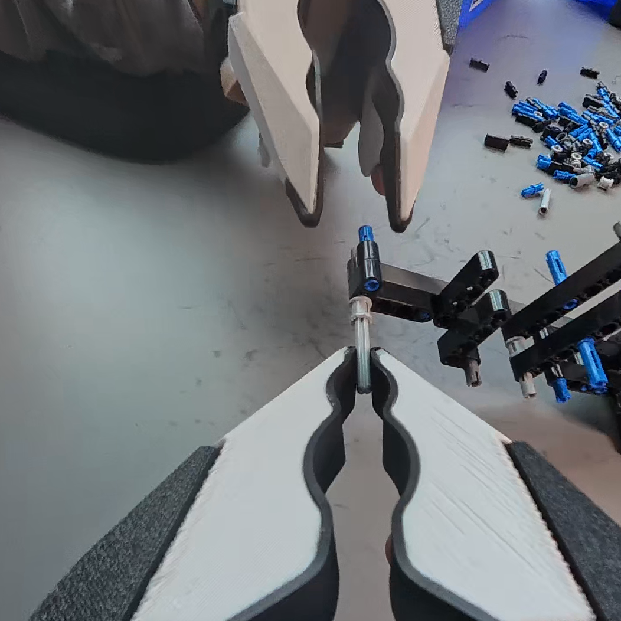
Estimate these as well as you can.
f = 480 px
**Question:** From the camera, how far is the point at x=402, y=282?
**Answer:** About 16.4 cm

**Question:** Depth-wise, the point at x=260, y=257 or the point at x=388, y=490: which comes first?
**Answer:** The point at x=388, y=490

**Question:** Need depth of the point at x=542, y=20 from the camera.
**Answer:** About 51.9 cm

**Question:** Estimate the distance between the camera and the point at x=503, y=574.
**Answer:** About 6.1 cm

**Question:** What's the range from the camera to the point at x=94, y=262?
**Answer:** About 24.8 cm

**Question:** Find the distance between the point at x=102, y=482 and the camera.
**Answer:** About 17.4 cm

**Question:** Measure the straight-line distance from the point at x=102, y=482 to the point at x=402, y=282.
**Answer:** About 12.9 cm

